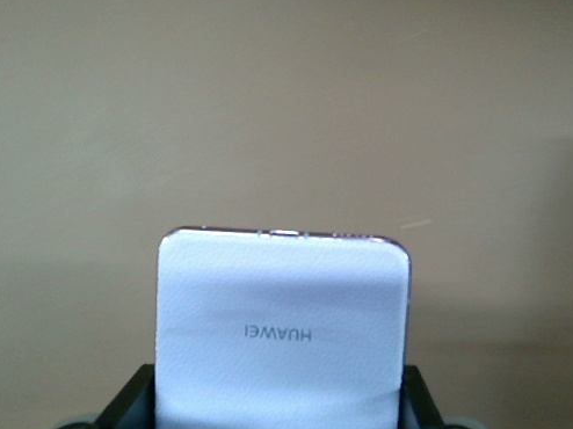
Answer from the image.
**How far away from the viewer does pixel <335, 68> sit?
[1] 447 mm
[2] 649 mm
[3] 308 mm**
[3]

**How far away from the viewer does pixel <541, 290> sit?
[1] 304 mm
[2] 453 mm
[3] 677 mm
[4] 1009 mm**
[1]

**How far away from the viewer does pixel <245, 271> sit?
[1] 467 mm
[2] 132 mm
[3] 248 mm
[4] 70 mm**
[2]

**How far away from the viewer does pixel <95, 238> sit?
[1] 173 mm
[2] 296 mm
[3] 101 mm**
[2]

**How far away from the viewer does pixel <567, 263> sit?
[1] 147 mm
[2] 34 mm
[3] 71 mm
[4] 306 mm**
[4]

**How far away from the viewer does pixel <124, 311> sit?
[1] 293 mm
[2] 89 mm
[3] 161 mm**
[1]

